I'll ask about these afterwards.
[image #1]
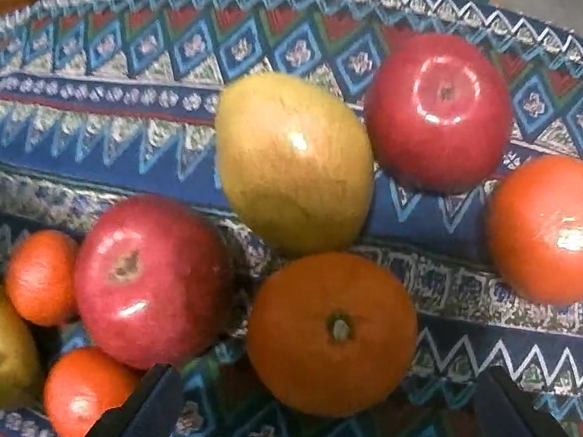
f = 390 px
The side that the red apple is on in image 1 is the left.
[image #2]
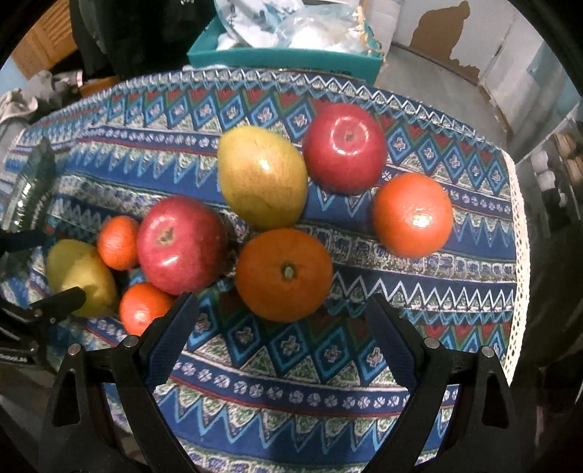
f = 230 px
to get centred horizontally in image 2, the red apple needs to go right.
